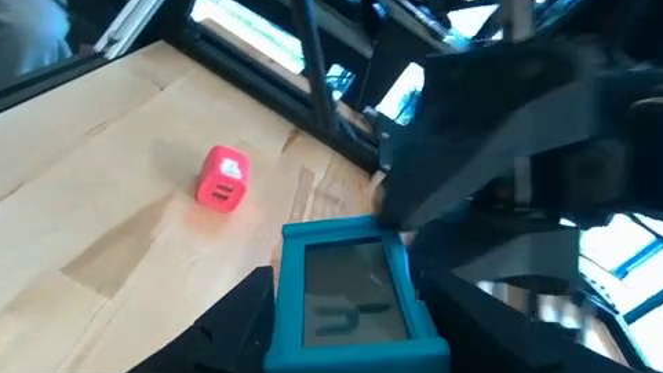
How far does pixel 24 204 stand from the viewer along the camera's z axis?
251 mm

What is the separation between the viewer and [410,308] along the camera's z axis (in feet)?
0.30

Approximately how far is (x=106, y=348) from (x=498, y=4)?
0.761ft

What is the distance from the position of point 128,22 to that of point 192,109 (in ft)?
0.35

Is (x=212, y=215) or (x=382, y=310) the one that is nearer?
(x=382, y=310)

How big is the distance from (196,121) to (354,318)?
1.248ft

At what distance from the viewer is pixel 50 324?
0.21 m

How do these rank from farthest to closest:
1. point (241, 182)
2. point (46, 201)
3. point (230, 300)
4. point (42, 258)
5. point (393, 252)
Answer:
point (241, 182), point (46, 201), point (42, 258), point (393, 252), point (230, 300)

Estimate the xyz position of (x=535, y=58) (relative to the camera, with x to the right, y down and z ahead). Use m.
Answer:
(0.064, -0.040, 0.145)

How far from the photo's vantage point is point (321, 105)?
547 millimetres

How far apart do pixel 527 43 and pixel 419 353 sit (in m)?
0.12

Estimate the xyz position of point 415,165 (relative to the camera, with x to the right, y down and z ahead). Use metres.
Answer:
(0.026, -0.006, 0.138)

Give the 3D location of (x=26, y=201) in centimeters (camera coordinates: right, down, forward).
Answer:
(-18.0, 0.9, 25.4)

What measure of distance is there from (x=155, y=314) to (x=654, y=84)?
0.839 ft

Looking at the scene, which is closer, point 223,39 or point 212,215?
point 212,215

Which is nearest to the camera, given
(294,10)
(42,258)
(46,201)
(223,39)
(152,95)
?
(42,258)

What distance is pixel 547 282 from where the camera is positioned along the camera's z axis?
171 mm

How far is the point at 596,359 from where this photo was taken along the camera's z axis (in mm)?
64

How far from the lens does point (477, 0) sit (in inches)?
6.84

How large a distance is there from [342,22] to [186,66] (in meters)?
0.45

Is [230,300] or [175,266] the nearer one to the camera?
[230,300]

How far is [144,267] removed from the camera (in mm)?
268

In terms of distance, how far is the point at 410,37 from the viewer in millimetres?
834
